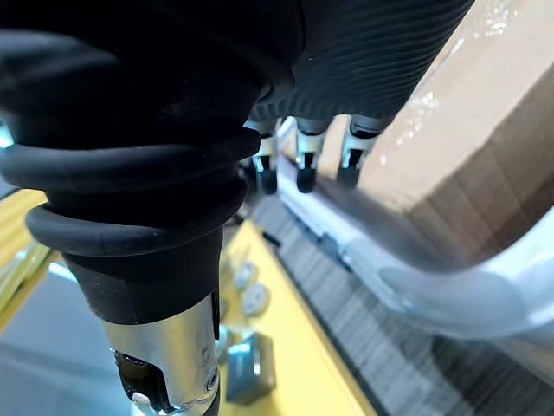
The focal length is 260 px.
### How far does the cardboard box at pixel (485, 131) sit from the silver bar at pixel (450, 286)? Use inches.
3.5 inches

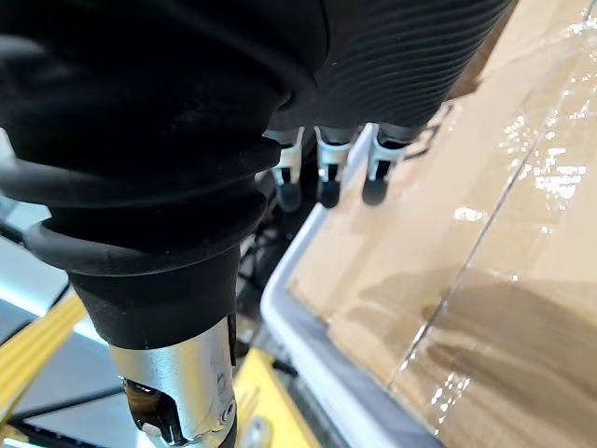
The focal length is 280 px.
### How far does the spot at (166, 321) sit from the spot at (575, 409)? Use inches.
5.8 inches

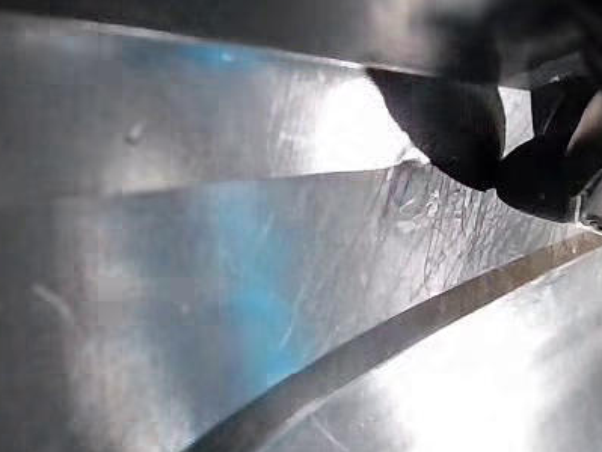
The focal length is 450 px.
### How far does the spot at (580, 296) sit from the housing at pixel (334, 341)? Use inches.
3.6 inches

